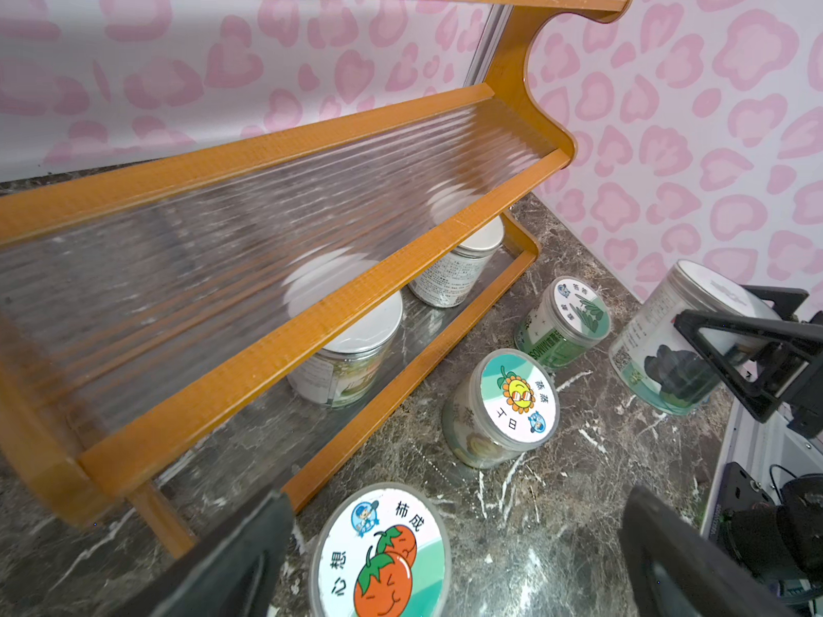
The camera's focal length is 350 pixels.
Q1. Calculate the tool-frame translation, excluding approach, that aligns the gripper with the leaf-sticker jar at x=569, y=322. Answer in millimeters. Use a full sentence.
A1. To line the gripper up with the leaf-sticker jar at x=569, y=322 in its own frame, it should move 126 mm to the right and 95 mm down.

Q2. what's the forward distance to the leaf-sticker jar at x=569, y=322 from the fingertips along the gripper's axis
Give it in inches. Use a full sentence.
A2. Projected onto the approach axis, the distance from the fingertips to the leaf-sticker jar at x=569, y=322 comes to 10.5 in.

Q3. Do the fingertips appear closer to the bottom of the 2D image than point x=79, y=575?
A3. No.

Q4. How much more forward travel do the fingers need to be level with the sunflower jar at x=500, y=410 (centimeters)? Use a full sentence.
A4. The approach depth from the fingertips to the sunflower jar at x=500, y=410 is about 15.8 cm.

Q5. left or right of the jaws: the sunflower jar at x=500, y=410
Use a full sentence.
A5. From the hand's current position, the sunflower jar at x=500, y=410 is to the right.

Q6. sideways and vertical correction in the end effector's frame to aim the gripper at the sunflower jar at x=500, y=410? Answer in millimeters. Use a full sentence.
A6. Aligning the claw with the sunflower jar at x=500, y=410 in the gripper's frame takes 39 mm to the right and 113 mm down.

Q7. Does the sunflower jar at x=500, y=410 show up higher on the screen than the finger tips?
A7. Yes.

